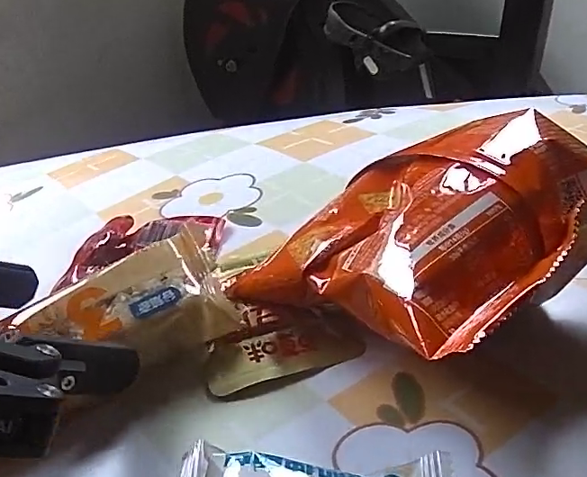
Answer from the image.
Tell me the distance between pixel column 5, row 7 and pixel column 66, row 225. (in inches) ~43.4 inches
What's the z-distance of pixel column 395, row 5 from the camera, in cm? The camera is 104.1 centimeters from pixel column 395, row 5.
